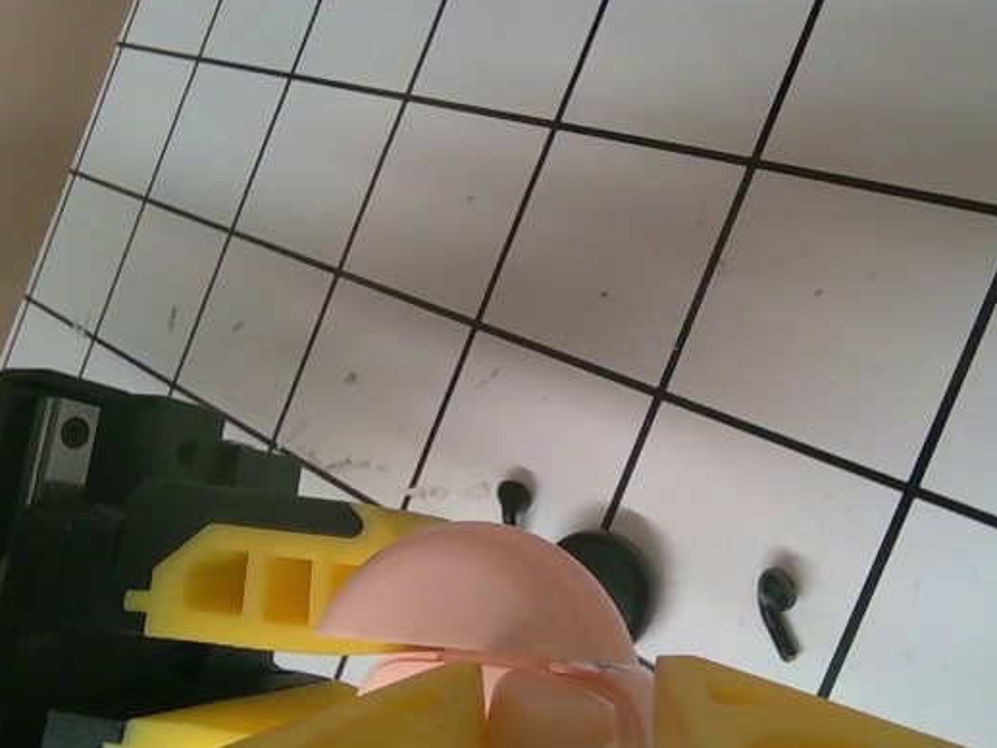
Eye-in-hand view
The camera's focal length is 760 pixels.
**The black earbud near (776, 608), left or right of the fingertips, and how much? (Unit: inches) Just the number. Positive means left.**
-3

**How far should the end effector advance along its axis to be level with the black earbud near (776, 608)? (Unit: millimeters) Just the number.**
143

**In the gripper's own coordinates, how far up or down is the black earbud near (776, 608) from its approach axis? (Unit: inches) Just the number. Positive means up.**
-4

